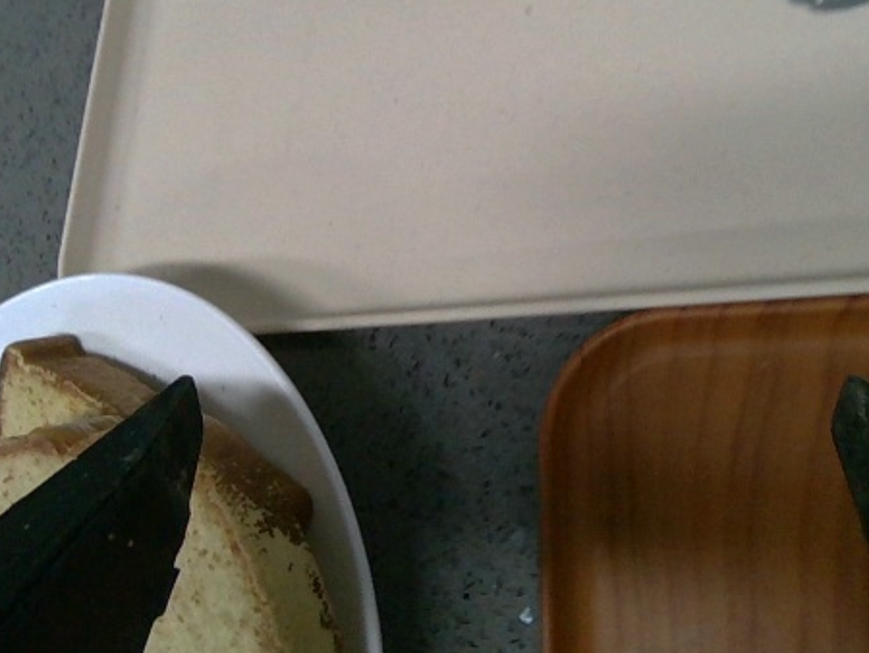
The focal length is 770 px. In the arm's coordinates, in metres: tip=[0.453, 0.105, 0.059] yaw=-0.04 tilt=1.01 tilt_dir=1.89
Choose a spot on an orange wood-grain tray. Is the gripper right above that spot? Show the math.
Orange wood-grain tray: pixel (703, 553)
Going straight down, the gripper lands at: (665, 461)
Gap right in the image ≈ 0.007 m
Gap up in the image ≈ -0.020 m
Image right, in the arm's axes = (cos(yaw), sin(yaw)) = (cos(-0.04), sin(-0.04)) = (0.999, -0.040)
Image up, in the arm's axes = (-sin(yaw), cos(yaw)) = (0.040, 0.999)
Move = gap right * image right + gap up * image up = 0.007 * (0.999, -0.040) + (-0.020) * (0.040, 0.999) = (0.006, -0.020) m
Target = tip + move = (0.453, 0.105) + (0.006, -0.020) = (0.459, 0.085) m
Length of the move = sqrt(0.006^2 + (-0.020)^2) = 0.021 m
Lined up (within 0.02 m)? 0.021 >= 0.02, so no
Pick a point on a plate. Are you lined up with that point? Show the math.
Plate: pixel (141, 321)
Going straight down, the gripper lands at: (665, 461)
Gap right in the image ≈ -0.139 m
Gap up in the image ≈ 0.039 m
Image right, in the arm's axes = (cos(yaw), sin(yaw)) = (cos(-0.04), sin(-0.04)) = (0.999, -0.040)
Image up, in the arm's axes = (-sin(yaw), cos(yaw)) = (0.040, 0.999)
Move = gap right * image right + gap up * image up = -0.139 * (0.999, -0.040) + 0.039 * (0.040, 0.999) = (-0.137, 0.045) m
Target = tip + move = (0.453, 0.105) + (-0.137, 0.045) = (0.316, 0.150) m
Length of the move = sqrt((-0.137)^2 + 0.045^2) = 0.144 m
Lined up (within 0.02 m)? 0.144 >= 0.02, so no
